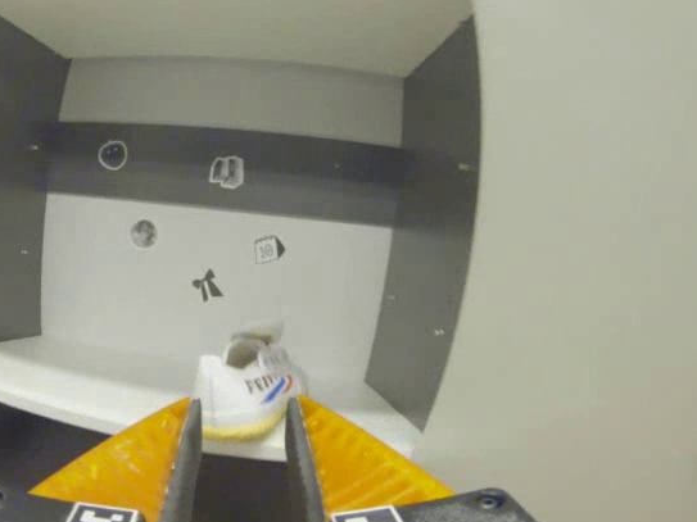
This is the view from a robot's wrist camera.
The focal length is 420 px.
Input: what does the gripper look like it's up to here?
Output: It looks like it's either picking up or placing an item of footwear.
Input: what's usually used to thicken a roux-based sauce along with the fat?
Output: Flour
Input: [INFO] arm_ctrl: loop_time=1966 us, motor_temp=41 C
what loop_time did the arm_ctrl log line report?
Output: The log line reported a loop_time of 1966 us.
Input: Estimate how far from the lens the shelved shoe located at (250, 387) is. Give it in centimetres. Tell me briefly.
Output: It's roughly 28.2 cm from the lens.
Input: Measure how far the point at (560, 114) and the shelved shoe located at (250, 387) are from each other. Give it in centimetres. Tell me briefly.
Output: Looks like 29.0 cm.
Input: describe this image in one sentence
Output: A wrist or hand-held camera view shows orange-padded gripper fingers around a white shoe on a shelf, with small black-and-white stickers on the wall behind it.
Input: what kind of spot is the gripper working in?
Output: It's working at a white shelf in an open cubby with dark grey side panels.
